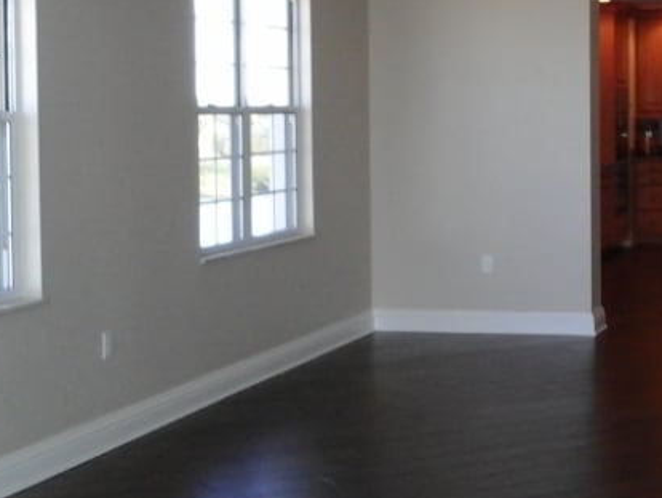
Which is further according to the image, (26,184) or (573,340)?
(573,340)

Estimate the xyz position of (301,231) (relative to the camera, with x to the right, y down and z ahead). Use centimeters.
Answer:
(-16, -10, 720)

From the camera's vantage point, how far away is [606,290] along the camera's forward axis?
931cm

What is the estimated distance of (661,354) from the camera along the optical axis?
6.93m

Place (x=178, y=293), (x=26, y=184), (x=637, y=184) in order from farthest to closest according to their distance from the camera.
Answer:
(x=637, y=184) → (x=178, y=293) → (x=26, y=184)

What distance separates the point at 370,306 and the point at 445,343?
2.30 feet

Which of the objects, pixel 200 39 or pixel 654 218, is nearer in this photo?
pixel 200 39

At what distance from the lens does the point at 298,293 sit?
706 centimetres

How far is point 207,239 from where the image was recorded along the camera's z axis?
6290mm

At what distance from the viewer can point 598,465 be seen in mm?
4901

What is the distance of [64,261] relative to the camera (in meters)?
5.12

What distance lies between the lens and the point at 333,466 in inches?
197

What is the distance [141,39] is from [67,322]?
1.27 meters

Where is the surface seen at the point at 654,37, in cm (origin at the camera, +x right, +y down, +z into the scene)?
(316, -205, 1196)

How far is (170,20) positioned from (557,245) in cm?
296

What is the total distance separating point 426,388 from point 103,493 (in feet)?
6.54

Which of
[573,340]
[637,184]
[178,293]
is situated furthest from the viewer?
[637,184]

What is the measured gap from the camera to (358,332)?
25.5 feet

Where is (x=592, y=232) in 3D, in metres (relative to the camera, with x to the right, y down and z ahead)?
(1.57, -0.09, 7.49)

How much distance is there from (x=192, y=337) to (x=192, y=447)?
2.55ft

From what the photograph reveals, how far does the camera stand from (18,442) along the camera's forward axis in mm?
4901

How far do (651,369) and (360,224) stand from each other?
210cm

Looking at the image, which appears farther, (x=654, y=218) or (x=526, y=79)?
(x=654, y=218)
